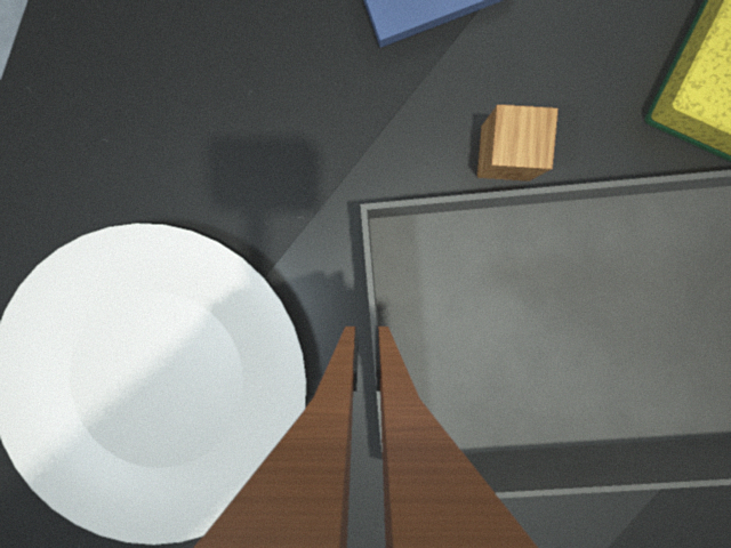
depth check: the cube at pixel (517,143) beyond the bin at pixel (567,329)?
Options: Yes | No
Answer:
No
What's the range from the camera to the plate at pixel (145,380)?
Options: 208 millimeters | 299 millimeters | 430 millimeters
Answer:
299 millimeters
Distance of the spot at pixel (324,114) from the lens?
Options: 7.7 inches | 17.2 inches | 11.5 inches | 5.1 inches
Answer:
11.5 inches
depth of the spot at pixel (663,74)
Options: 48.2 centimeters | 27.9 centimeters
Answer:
27.9 centimeters
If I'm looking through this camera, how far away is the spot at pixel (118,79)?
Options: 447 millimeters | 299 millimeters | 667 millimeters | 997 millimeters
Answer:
299 millimeters
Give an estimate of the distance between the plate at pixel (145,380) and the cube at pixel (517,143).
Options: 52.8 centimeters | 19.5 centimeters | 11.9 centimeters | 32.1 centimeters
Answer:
32.1 centimeters
